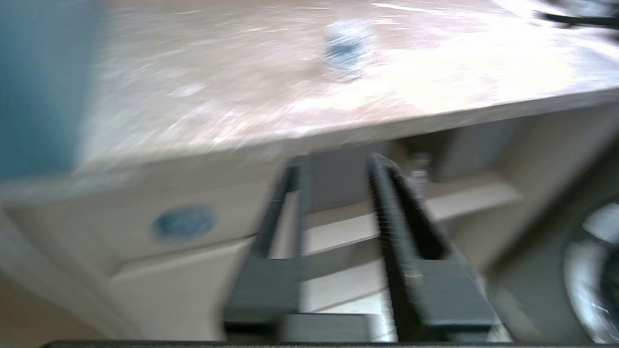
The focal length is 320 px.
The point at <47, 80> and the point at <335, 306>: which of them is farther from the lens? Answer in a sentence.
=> Between the point at <47, 80> and the point at <335, 306>, the more distant from the lens is the point at <335, 306>.
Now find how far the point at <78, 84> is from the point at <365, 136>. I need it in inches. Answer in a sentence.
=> The actual distance between the point at <365, 136> and the point at <78, 84> is close to 15.3 inches.
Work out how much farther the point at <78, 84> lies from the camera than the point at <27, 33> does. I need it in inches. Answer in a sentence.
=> The depth gap between the point at <27, 33> and the farther point at <78, 84> is 3.8 inches.
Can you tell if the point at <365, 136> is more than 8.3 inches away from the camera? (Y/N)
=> Y.
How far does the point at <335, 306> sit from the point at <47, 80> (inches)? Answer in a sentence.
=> Between the point at <47, 80> and the point at <335, 306>, the distance is 42.0 inches.
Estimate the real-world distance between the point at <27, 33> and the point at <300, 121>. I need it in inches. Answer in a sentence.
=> The point at <300, 121> lies at a distance from the point at <27, 33> of about 12.0 inches.
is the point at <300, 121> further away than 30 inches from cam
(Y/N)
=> N.
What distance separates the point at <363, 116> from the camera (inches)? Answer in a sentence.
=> The distance between the lens and the point at <363, 116> is 19.1 inches.
